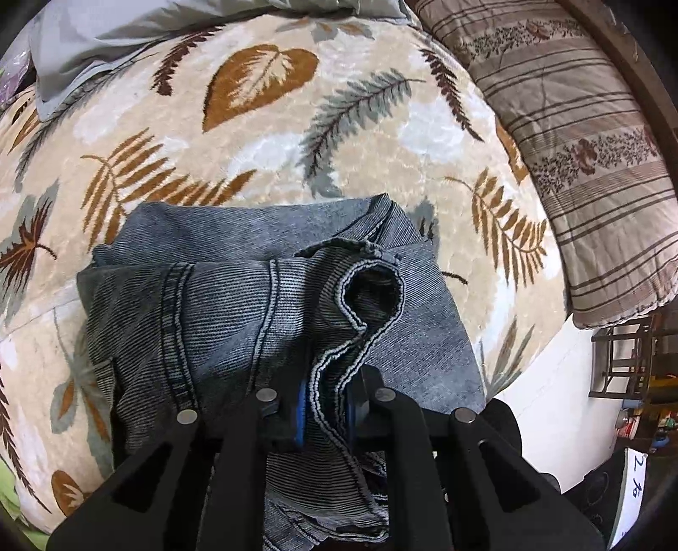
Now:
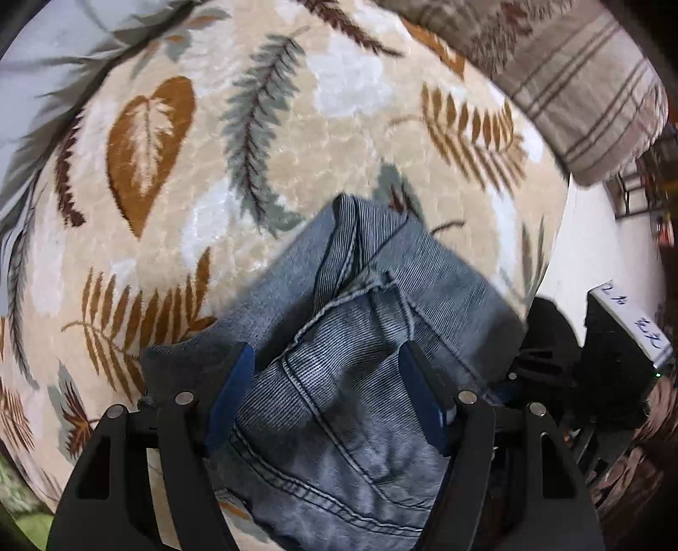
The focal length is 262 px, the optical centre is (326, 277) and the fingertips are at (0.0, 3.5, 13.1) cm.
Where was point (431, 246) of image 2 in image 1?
[435, 273]
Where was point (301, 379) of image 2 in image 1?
[281, 279]
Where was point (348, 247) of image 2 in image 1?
[368, 231]
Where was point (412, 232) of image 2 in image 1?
[426, 251]
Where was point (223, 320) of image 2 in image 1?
[239, 212]
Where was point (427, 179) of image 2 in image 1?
[453, 232]
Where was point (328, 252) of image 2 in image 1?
[349, 227]
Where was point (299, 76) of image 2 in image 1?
[398, 107]
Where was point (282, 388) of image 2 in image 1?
[256, 276]
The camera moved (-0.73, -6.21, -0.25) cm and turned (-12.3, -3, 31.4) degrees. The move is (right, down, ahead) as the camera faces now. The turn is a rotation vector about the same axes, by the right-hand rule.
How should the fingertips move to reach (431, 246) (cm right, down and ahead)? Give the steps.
In image 1: (435, 273)
Lens distortion: small
Corrected for the turn = (435, 273) rotated by (12.3, 3, -31.4) degrees = (422, 152)
Parallax in y = 152 - 246 = -94 px
Pixels from centre = 152 - 277 = -125 px
Depth = (focal length * move down - pixels from centre * move ahead) / parallax = (262 * (-6.21) - (-125) * (-0.25)) / (-94) = (-1627.02 - 31.25) / (-94) = -1658.27 / (-94) = 17.6 cm
Right of the camera ≈ 7.6 cm
Down from the camera ≈ -2.2 cm
From the fingertips = (right, down, depth) - fingertips = (7.6, -2.2, 17.6) - (0.0, 3.5, 13.1) = (7.6, -5.7, 4.5) cm
Between the fingers? no
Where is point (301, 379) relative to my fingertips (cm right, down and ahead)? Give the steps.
In image 1: (281, 279)
Lens distortion: small
Corrected for the turn = (281, 279) rotated by (12.3, 3, -31.4) degrees = (286, 245)
Parallax in y = 245 - 379 = -134 px
Pixels from centre = 245 - 277 = -32 px
Depth = (focal length * move down - pixels from centre * move ahead) / parallax = (262 * (-6.21) - (-32) * (-0.25)) / (-134) = (-1627.02 - 8) / (-134) = -1635.02 / (-134) = 12.2 cm
Right of the camera ≈ -1.2 cm
Down from the camera ≈ 5.0 cm
From the fingertips = (right, down, depth) - fingertips = (-1.2, 5.0, 12.2) - (0.0, 3.5, 13.1) = (-1.2, 1.5, -0.9) cm
Between the fingers? maybe
